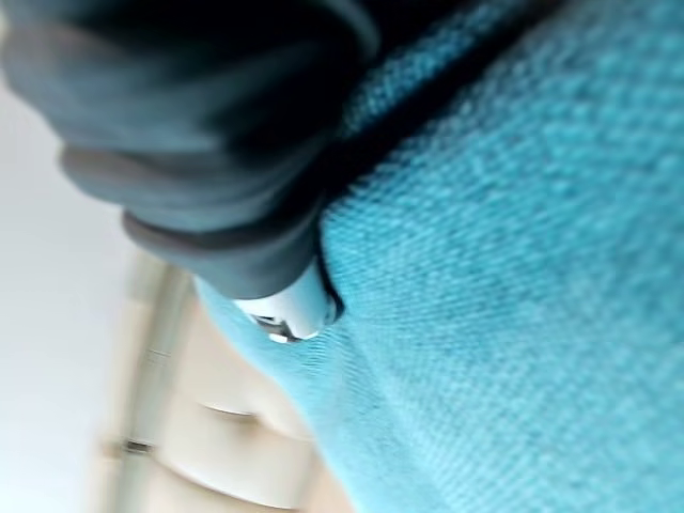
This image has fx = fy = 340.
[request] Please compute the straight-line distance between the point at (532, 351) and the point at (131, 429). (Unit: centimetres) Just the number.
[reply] 98.5
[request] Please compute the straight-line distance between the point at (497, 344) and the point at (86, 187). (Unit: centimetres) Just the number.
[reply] 9.6
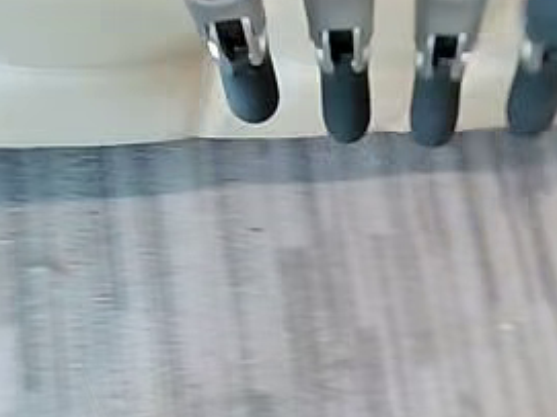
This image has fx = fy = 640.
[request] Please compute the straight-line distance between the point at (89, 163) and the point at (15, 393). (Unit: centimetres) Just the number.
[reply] 21.5
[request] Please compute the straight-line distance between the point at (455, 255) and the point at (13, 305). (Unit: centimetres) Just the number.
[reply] 42.6
